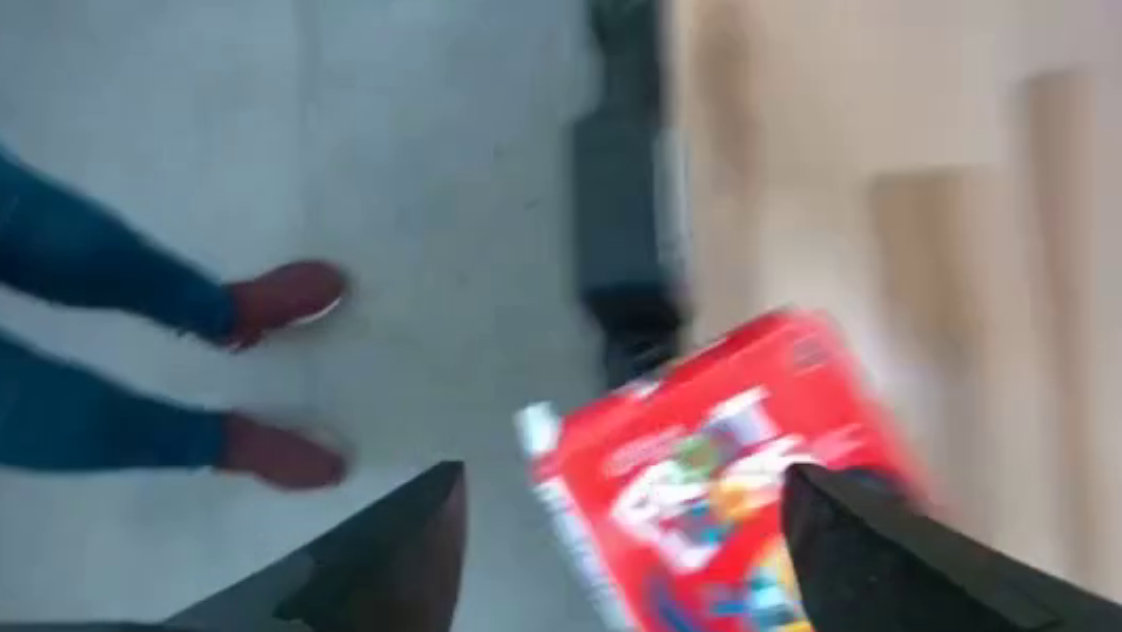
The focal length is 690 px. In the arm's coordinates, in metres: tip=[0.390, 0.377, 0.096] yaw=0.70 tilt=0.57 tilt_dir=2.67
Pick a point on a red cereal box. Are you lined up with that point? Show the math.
Red cereal box: pixel (725, 500)
Going straight down, the gripper lands at: (657, 493)
Error right in the picture ~ 0.013 m
Error up in the picture ~ -0.002 m
Picture right, in the arm's axes = (cos(yaw), sin(yaw)) = (cos(0.70), sin(0.70)) = (0.765, 0.644)
Picture up, in the arm's axes = (-sin(yaw), cos(yaw)) = (-0.644, 0.765)
Move = error right * picture right + error up * picture up = 0.013 * (0.765, 0.644) + (-0.002) * (-0.644, 0.765) = (0.011, 0.007) m
Target = tip + move = (0.390, 0.377) + (0.011, 0.007) = (0.401, 0.384) m
Length of the move = sqrt(0.011**2 + 0.007**2) = 0.013 m
Lined up (within 0.02 m)? 0.013 < 0.02, so yes
